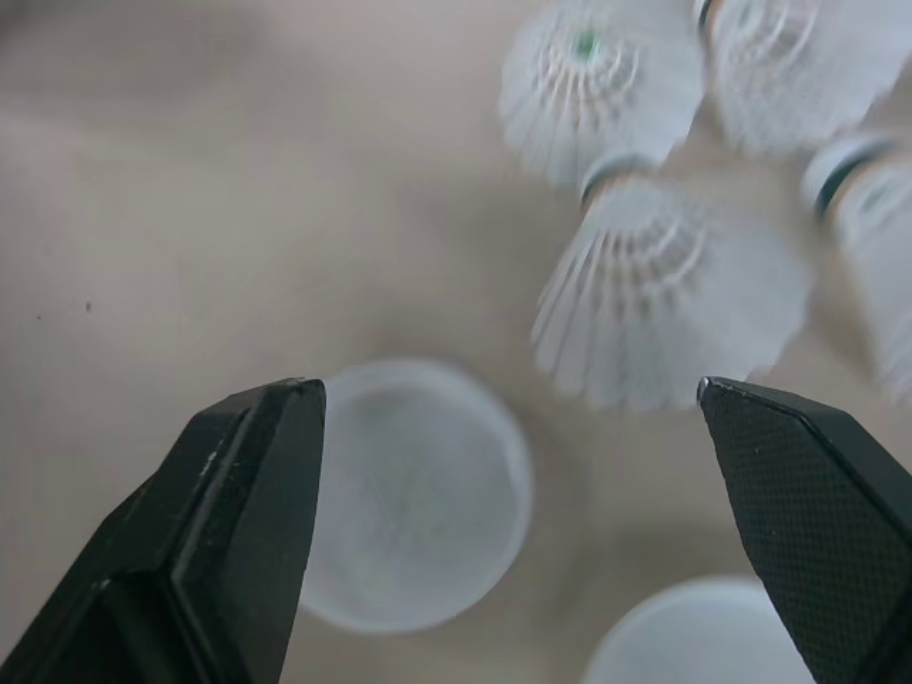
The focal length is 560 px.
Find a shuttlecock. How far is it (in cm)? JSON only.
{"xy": [603, 74], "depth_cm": 23.8}
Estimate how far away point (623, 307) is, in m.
0.180
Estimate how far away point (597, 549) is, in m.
0.136
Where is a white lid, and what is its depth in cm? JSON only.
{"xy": [425, 480], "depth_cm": 15.3}
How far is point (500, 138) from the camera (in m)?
0.226
